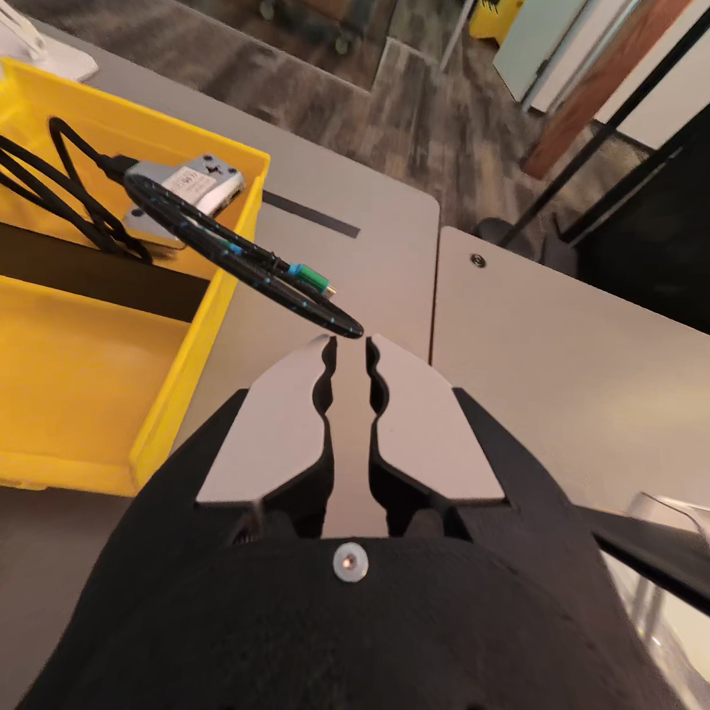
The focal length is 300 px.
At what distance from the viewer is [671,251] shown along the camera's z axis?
0.767 meters

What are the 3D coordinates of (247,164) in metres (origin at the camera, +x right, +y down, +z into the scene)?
(-0.103, -0.183, 0.286)

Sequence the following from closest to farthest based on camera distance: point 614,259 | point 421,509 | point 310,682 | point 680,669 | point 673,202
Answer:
point 310,682 → point 421,509 → point 680,669 → point 673,202 → point 614,259

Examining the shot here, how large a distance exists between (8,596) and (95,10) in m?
2.893

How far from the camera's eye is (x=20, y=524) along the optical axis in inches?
7.76

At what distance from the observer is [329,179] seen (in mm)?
460

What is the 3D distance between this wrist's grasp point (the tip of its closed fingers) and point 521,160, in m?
3.073

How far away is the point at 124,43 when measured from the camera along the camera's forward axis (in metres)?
1.638

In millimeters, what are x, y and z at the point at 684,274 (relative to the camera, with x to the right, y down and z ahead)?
(866, -211, 784)

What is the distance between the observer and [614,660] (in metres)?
0.043

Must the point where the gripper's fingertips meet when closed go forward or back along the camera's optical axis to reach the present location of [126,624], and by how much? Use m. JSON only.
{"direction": "back", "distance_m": 0.102}

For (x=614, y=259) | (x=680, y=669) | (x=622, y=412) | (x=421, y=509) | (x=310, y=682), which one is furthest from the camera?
(x=614, y=259)

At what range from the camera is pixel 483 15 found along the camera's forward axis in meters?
3.606

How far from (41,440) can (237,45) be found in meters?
2.826

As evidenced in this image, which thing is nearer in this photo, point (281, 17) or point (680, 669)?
point (680, 669)

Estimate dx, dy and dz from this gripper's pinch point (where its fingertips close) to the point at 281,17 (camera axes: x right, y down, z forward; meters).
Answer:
(-0.587, -2.681, 2.230)

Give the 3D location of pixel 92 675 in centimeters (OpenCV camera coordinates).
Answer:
(-3.4, 4.2, 3.9)

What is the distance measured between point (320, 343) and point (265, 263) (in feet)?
0.169

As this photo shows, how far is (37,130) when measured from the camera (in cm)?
26.6

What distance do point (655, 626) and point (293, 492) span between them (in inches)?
15.51

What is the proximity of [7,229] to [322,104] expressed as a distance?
234.9cm

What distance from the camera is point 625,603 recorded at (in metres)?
0.316

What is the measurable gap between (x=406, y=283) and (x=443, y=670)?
0.401 metres

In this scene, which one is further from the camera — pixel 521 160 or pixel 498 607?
pixel 521 160

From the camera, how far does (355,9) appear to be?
2329 millimetres

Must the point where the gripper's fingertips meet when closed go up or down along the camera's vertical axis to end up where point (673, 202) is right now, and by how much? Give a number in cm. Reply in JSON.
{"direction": "up", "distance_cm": 36.0}

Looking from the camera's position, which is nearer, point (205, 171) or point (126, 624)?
point (126, 624)
